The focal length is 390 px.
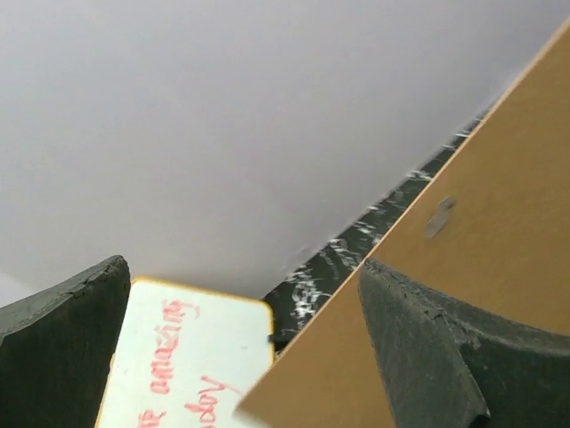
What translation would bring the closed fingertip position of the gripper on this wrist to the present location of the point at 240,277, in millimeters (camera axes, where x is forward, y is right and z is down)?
(633, -76, 111)

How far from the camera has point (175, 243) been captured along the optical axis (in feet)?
2.252

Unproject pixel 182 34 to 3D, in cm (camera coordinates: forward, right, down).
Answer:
(53.5, -14.6, -25.5)

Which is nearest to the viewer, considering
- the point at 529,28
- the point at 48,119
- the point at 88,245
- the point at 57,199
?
the point at 48,119

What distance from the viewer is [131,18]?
502 millimetres

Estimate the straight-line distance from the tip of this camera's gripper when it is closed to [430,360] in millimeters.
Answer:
76

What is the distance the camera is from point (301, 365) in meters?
0.240

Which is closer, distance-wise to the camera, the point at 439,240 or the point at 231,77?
the point at 439,240

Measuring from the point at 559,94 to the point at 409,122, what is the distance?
1.936 feet

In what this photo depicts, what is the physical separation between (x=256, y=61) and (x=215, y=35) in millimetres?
75

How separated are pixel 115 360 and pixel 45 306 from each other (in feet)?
1.815

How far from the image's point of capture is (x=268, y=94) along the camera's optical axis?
0.626 m

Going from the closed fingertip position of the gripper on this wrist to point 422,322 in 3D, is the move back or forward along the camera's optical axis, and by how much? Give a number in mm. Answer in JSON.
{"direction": "back", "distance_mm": 50}

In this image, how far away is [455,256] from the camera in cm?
22.6

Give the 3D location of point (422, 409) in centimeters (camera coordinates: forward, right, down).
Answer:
(9.9, 3.4, 4.9)

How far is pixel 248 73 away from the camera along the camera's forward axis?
23.51 inches

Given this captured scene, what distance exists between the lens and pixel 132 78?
534 mm

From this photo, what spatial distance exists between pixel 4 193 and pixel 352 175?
598 millimetres

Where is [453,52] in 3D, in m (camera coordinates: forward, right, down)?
(0.727, 0.304, -0.293)

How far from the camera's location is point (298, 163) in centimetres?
71.1

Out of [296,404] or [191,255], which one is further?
[191,255]

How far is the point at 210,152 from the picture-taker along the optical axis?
633mm

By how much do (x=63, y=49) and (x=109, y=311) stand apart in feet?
1.646

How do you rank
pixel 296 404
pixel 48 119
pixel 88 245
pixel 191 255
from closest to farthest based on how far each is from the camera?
1. pixel 296 404
2. pixel 48 119
3. pixel 88 245
4. pixel 191 255

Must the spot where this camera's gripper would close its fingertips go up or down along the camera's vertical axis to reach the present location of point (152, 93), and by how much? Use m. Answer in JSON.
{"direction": "up", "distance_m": 0.198}

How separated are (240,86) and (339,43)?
0.178 m

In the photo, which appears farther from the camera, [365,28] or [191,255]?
[191,255]
